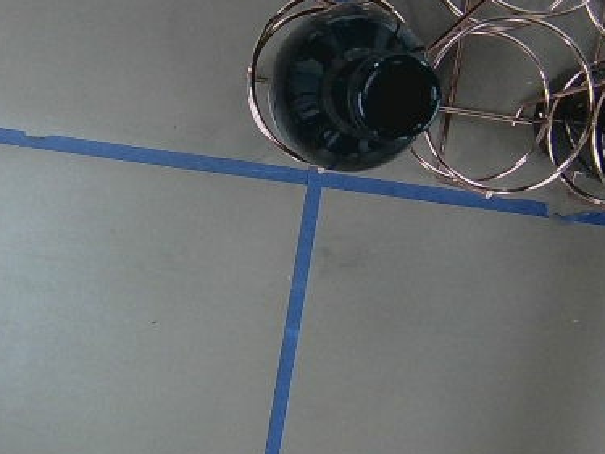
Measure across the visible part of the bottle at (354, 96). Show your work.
Real size ~ 7.0 cm
Edges: (313, 14), (386, 160)
Size in the image = sqrt((386 - 313)**2 + (160 - 14)**2) = 163 px
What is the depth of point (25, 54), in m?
0.474
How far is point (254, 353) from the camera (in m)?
0.504
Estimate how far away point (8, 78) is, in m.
0.476
